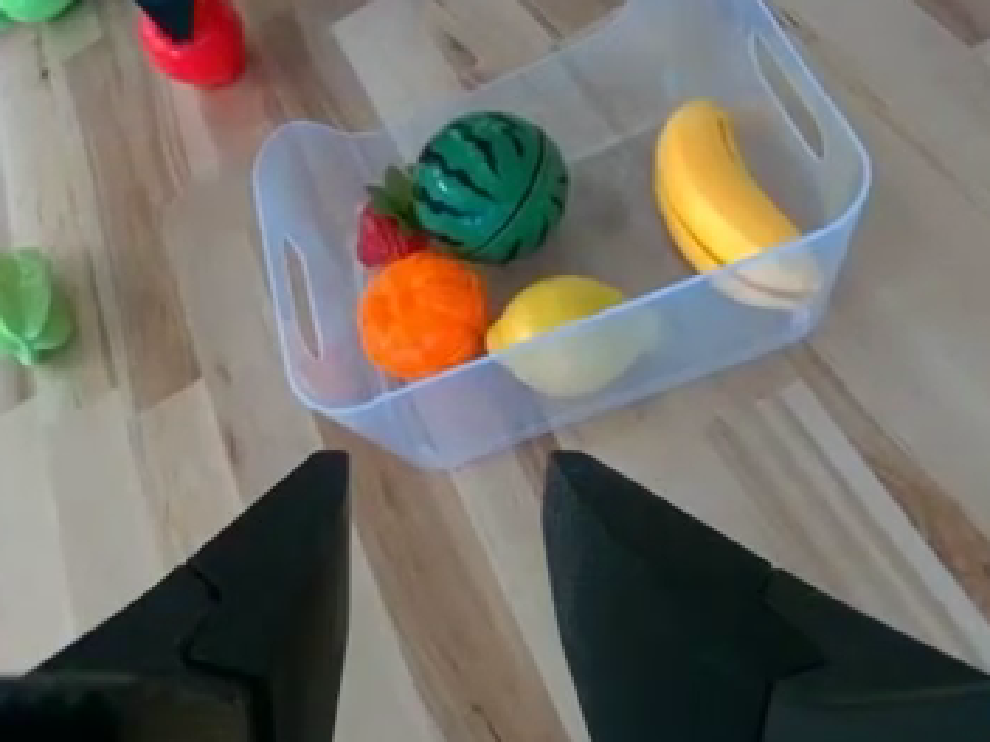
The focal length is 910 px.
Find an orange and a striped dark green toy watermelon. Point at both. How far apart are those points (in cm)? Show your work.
Orange: pixel (420, 319), depth ≈ 33.7 cm
Striped dark green toy watermelon: pixel (490, 175), depth ≈ 34.2 cm
Difference across the image ≈ 6.0 cm
Depth difference = 34.2 - 33.7 = 0.5 cm
Straight-line distance = sqrt(difference across the image^2 + depth difference^2) = sqrt(6.0^2 + 0.5^2) = 6.0 cm
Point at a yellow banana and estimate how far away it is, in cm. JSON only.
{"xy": [727, 220], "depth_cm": 31.8}
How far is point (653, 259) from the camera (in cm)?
36.8
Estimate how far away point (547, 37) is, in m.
0.445
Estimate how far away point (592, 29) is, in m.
0.438
